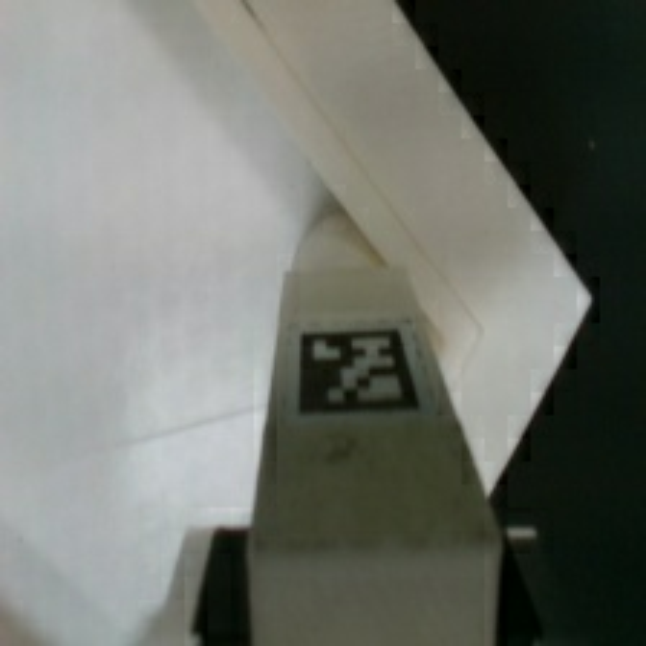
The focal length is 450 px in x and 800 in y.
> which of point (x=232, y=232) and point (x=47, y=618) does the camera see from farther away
point (x=47, y=618)
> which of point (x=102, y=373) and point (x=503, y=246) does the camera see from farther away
point (x=102, y=373)
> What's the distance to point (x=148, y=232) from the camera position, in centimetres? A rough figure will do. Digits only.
14
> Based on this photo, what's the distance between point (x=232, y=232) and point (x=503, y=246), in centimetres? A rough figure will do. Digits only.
8
